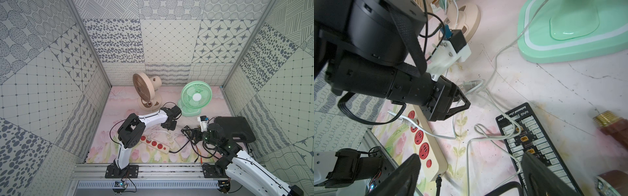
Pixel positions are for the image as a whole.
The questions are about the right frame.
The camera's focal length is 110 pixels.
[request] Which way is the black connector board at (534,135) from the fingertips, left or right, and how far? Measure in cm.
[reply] right: 10.6
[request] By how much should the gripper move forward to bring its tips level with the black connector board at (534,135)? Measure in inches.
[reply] 2.8
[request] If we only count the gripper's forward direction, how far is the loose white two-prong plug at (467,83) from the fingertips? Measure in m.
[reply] 0.234
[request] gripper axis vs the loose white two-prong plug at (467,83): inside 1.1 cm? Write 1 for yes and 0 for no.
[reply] 0
